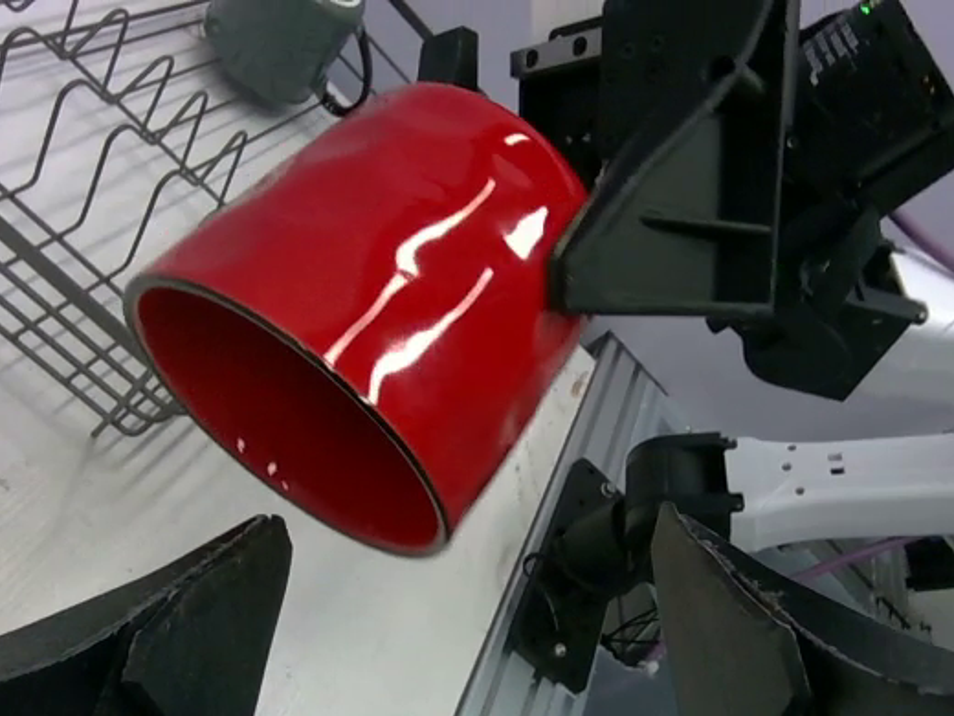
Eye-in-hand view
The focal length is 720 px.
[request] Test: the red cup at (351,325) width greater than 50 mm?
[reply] yes
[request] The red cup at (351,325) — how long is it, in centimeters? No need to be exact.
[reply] 11 cm
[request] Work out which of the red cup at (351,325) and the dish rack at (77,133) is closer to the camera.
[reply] the red cup
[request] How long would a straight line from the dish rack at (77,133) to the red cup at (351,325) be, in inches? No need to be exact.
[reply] 16 in
